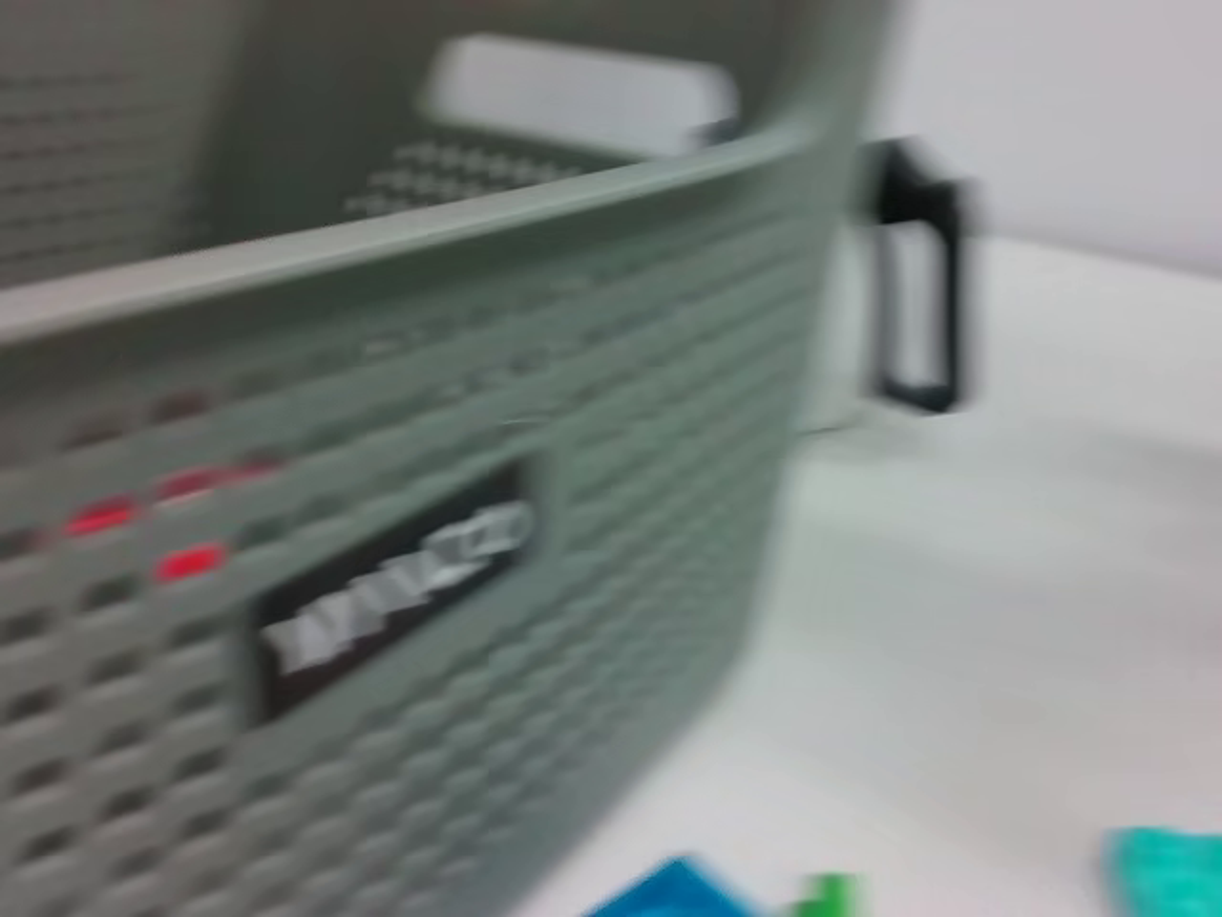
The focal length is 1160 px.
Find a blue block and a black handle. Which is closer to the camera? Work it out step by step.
Blue block: at (676, 889), depth ≈ 25.3 cm
Black handle: at (909, 195), depth ≈ 44.3 cm
Comparison: 25.3 < 44.3
Closer: blue block
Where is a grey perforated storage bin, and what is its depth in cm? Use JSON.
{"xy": [388, 505], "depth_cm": 16.8}
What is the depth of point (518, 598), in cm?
20.3
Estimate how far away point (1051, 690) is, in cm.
34.2
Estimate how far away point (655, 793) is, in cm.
29.4
